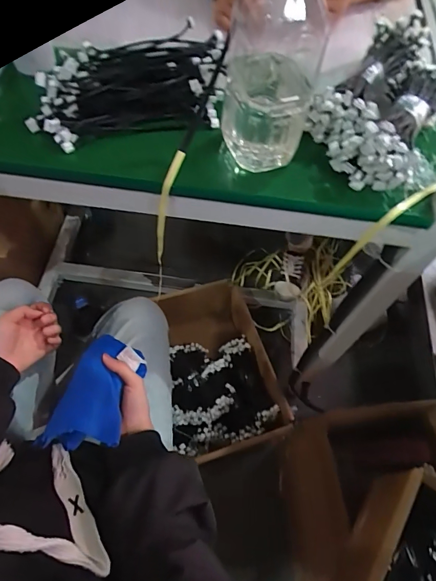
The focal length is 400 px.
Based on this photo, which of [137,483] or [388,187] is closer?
[137,483]

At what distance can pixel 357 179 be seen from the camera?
46.4 centimetres

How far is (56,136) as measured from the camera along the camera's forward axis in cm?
46.2

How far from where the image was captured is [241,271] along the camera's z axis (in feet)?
4.368

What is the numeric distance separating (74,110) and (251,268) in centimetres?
90.4

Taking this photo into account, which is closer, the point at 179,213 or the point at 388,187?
the point at 388,187

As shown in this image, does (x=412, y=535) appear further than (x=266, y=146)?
Yes

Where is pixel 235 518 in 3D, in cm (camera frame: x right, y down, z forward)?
(4.3, 57.9, 100.4)

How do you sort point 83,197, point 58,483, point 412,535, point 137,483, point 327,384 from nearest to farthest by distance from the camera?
point 137,483
point 58,483
point 83,197
point 412,535
point 327,384

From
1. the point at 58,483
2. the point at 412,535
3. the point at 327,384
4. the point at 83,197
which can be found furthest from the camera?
the point at 327,384

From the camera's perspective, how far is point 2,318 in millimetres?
503

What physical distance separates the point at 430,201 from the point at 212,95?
0.298 metres

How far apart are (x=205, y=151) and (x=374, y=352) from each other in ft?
3.259

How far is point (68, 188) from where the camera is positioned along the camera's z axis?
18.84 inches

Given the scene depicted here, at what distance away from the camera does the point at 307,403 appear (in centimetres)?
107.7

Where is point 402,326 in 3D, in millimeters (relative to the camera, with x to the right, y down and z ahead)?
(585, 114, 1258)

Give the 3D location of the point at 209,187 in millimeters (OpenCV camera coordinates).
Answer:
(-10, -120, 460)

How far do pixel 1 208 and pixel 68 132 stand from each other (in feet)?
2.101

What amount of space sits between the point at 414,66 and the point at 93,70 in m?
0.422

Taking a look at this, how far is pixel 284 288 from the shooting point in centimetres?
117.2

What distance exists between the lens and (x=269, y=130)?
440 millimetres

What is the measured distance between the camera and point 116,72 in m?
0.523

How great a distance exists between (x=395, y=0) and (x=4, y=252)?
99.3 cm
